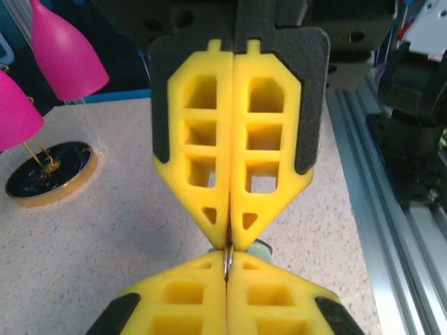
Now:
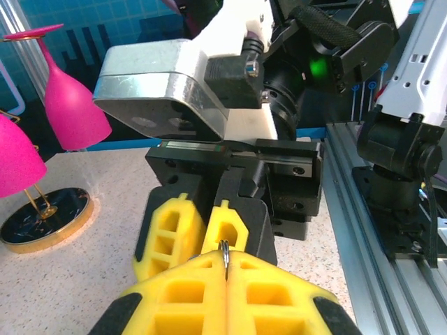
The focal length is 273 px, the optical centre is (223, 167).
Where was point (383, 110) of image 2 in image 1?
[410, 47]
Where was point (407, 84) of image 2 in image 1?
[443, 13]
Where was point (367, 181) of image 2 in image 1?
[382, 129]
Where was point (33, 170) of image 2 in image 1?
[29, 122]
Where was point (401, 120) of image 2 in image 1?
[430, 58]
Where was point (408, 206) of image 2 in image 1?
[427, 153]
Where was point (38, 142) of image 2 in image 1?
[33, 95]
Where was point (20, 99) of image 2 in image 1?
[8, 47]
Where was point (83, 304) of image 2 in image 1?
[95, 254]
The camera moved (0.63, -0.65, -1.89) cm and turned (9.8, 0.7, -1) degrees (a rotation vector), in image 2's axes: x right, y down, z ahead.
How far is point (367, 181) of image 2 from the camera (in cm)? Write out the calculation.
Same point in image 1: (382, 129)
Lens distortion: small
Corrected for the turn = (382, 129) rotated by (-9.8, -0.7, 1) degrees = (377, 179)
Shift in x = 377 − 367 = 10 px
Pixels from centre = 377 − 223 = 154 px
Depth = (focal length × move right − pixels from centre × move ahead) ÷ shift = (273 × 0.63 − 154 × (-1.89)) ÷ 10 = (171.99 − (-291.06)) ÷ 10 = 463.05 ÷ 10 = 46.3 cm
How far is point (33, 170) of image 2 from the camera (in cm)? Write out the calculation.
Same point in image 1: (29, 122)
Lens distortion: small
Corrected for the turn = (29, 122) rotated by (-9.8, -0.7, 1) degrees = (27, 166)
Shift in x = 27 − 33 = -6 px, too small to triangulate
Depth ≈ 34.6 cm
